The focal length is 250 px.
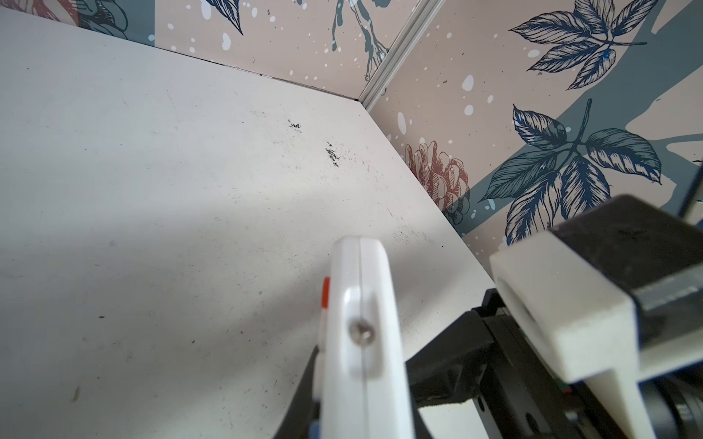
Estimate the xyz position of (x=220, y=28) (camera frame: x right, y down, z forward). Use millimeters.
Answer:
(-240, -322, 458)

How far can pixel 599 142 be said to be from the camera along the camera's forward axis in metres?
0.489

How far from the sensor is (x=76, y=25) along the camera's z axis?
1.147ft

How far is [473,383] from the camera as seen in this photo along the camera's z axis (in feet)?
0.482

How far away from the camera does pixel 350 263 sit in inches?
3.15

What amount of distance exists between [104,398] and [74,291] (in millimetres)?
78

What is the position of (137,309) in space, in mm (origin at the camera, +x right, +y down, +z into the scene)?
(-174, 73, 203)

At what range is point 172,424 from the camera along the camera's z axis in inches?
7.02

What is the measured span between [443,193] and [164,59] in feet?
2.208

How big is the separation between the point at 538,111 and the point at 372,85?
1.495ft

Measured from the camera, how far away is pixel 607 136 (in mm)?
480

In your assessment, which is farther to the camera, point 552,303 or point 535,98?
point 535,98

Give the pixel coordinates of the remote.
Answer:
[361, 323]

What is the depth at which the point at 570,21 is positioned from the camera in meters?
0.489

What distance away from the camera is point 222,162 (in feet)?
1.110

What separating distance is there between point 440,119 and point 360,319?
2.370ft

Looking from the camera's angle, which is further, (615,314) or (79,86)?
(79,86)

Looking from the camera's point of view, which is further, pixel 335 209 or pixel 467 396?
pixel 335 209
